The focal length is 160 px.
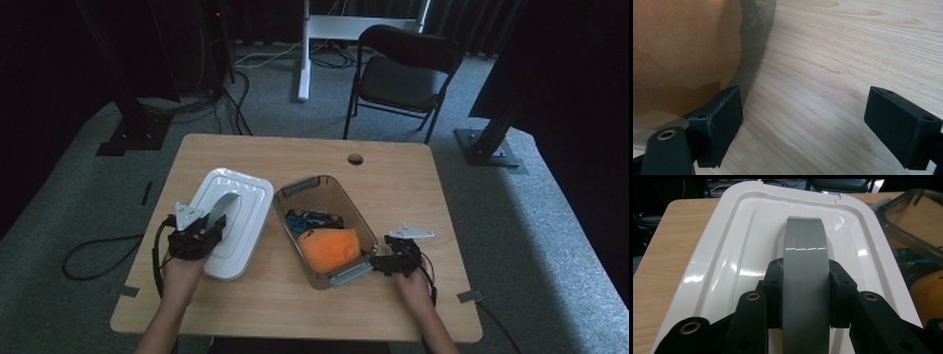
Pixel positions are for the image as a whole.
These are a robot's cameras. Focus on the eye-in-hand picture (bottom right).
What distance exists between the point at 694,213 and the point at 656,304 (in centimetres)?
23.9

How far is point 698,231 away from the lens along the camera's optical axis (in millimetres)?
335

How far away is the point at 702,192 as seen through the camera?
4.681ft

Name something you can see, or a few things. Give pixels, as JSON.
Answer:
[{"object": "white lid", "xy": [724, 252]}]

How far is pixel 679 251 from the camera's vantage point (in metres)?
0.293

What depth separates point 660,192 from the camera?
107.9cm

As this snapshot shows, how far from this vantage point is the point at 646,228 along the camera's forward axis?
1.177 metres

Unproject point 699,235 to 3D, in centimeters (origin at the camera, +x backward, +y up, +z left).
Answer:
(-32.7, 6.4, 18.1)

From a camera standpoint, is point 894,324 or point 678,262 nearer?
point 894,324

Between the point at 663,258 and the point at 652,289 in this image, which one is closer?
the point at 652,289

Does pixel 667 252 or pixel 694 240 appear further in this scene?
pixel 694 240

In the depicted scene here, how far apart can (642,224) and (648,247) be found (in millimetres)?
1271

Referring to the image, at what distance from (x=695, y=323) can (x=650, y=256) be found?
30.8 centimetres

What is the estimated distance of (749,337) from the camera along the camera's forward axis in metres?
0.051

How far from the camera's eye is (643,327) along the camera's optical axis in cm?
20.3

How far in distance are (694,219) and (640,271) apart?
15.9cm

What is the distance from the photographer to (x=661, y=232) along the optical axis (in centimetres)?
32.4

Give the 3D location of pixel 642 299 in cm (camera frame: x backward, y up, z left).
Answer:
(-22.7, -4.8, 21.0)
